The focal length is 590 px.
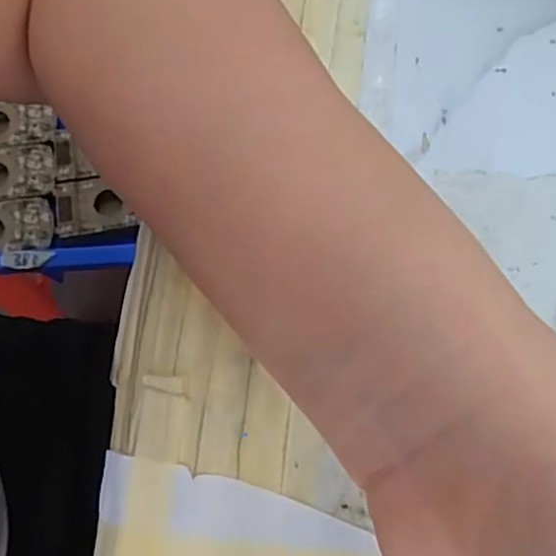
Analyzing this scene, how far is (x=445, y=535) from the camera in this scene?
0.320ft

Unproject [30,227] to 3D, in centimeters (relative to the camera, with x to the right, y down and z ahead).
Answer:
(-21.3, -4.3, 52.7)

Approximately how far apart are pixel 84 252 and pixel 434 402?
0.412 m

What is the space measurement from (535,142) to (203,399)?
152 mm

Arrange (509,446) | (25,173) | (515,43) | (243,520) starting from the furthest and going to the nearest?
(25,173) → (515,43) → (243,520) → (509,446)

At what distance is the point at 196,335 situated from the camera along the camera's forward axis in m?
0.195

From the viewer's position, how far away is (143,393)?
19.8 cm

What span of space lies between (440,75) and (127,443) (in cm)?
17.5

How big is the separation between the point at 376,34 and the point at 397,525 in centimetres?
19.1

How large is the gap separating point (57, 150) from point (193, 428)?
421 millimetres

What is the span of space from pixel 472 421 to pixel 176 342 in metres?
0.122

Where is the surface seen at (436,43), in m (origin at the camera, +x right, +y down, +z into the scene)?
(0.062, -0.091, 0.228)

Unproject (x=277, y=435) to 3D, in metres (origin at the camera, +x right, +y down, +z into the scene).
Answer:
(0.000, 0.051, 0.191)

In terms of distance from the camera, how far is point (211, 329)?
19.5 centimetres

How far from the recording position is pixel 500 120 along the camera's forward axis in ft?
0.717

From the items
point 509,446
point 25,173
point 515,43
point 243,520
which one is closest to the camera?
point 509,446

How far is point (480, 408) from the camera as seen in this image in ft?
0.302

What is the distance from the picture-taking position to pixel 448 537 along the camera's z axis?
0.097 metres

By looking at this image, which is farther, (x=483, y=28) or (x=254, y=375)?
(x=483, y=28)

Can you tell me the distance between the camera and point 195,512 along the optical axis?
0.186 meters

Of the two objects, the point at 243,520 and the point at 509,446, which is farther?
the point at 243,520

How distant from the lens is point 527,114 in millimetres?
218

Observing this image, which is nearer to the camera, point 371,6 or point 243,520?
point 243,520
